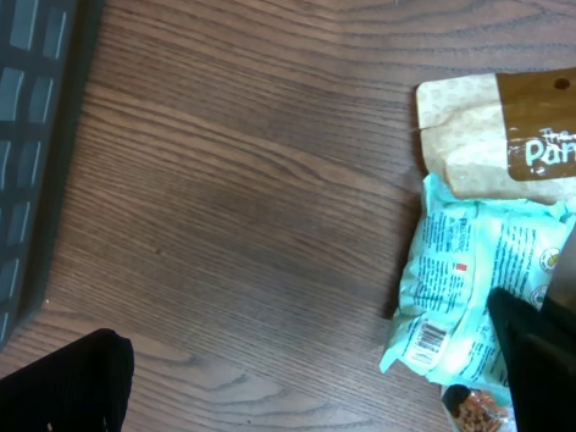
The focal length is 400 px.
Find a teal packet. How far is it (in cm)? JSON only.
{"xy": [487, 242], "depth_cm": 20.5}
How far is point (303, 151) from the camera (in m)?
0.256
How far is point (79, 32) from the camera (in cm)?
24.3
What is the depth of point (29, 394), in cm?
6.6
